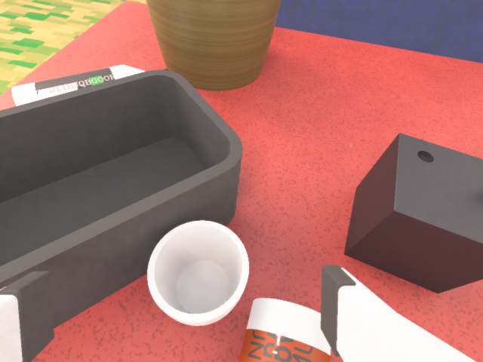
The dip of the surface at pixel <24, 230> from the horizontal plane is 0 degrees.
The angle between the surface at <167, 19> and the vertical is 4 degrees.
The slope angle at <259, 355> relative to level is 42 degrees.
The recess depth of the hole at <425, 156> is 3 millimeters.
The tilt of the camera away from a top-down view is 36 degrees.
